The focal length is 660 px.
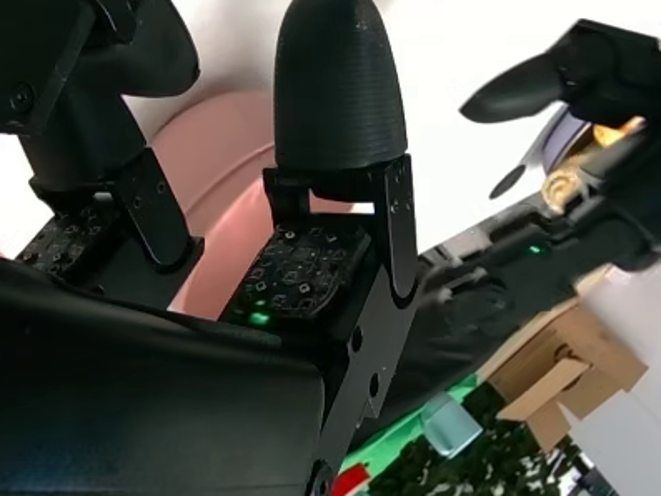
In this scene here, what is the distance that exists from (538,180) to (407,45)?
0.57m

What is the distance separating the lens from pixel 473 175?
713mm

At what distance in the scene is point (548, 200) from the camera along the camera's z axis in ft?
2.48

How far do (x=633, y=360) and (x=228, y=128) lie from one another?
2.27 metres

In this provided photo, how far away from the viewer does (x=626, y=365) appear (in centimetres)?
223.3

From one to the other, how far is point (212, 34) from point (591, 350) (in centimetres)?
221.0

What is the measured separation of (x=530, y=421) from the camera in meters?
2.38

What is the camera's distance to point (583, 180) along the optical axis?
0.26 m

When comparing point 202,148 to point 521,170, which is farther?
point 521,170

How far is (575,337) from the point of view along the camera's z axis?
225.2 cm

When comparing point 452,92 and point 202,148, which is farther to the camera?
point 452,92

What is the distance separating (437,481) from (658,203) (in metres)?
3.48

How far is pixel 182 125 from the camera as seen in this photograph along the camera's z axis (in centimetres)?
30.3

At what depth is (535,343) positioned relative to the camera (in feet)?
7.56

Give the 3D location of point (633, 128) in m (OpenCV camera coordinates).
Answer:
(0.122, -0.048, 0.260)

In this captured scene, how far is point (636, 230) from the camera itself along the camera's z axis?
0.789ft

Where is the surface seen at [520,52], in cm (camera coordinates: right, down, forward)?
(15.9, -16.4, 53.7)

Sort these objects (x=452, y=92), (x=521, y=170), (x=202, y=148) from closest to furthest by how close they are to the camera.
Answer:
(x=202, y=148), (x=452, y=92), (x=521, y=170)

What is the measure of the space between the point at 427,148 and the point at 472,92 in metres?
0.06

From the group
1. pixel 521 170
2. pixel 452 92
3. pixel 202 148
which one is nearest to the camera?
pixel 202 148

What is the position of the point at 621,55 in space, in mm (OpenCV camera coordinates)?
(113, -75, 248)

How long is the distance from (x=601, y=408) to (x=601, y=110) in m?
2.38
